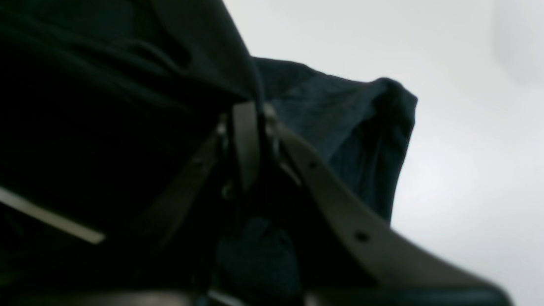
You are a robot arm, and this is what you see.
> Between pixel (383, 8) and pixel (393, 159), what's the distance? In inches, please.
5.5in
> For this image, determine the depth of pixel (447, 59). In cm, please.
23.0cm
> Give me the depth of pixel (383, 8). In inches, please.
9.2in
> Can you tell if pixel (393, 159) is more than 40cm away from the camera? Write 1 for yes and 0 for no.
0
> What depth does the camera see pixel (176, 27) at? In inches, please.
6.4in
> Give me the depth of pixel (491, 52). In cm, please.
23.7cm
